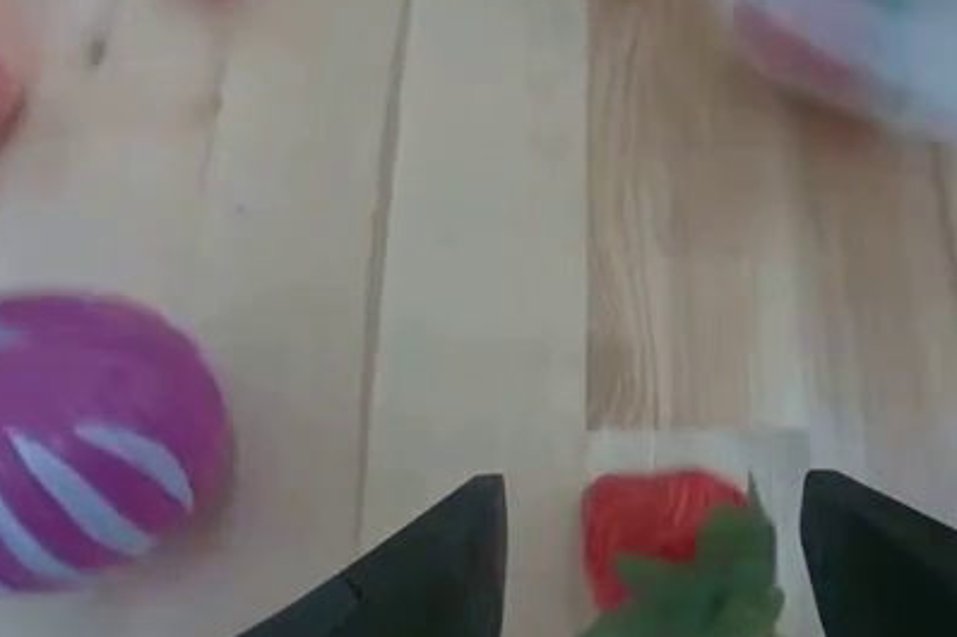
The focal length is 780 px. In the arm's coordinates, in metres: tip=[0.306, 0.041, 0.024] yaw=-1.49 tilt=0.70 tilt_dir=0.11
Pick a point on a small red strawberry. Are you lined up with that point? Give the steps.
Small red strawberry: at (657, 539)
Spot straight below the gripper: (656, 511)
Error right in the image ≈ 0.000 m
Error up in the image ≈ -0.005 m
Image right, in the arm's axes = (cos(yaw), sin(yaw)) = (cos(-1.49), sin(-1.49)) = (0.081, -0.997)
Image up, in the arm's axes = (-sin(yaw), cos(yaw)) = (0.997, 0.081)
Move = error right × image right + error up × image up = 0.000 × (0.081, -0.997) + (-0.005) × (0.997, 0.081) = (-0.005, 0.000) m
Goal = tip + move = (0.306, 0.041) + (-0.005, 0.000) = (0.301, 0.041) m
Length of the move = √((-0.005)² + 0.000²) = 0.005 m
Lined up (within 0.02 m)? 0.005 < 0.02, so yes
